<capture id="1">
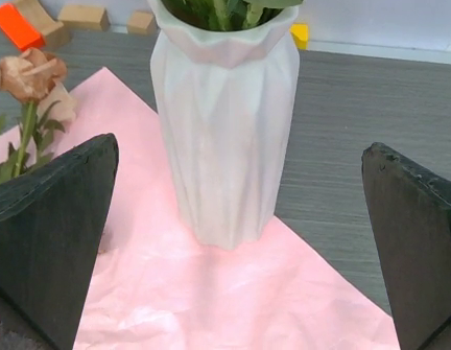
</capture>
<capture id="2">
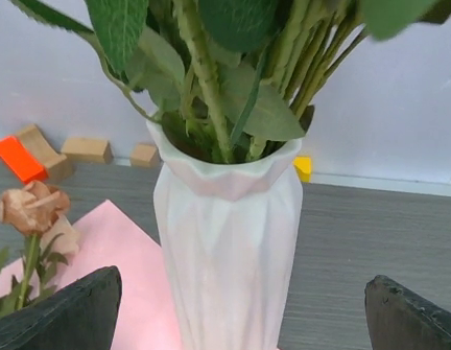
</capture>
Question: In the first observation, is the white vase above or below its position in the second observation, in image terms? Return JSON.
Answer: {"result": "above"}

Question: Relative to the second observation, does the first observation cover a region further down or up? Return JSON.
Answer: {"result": "down"}

